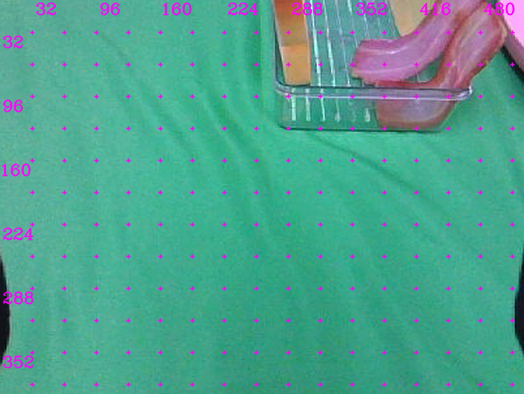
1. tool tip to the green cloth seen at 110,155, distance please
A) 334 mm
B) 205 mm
A
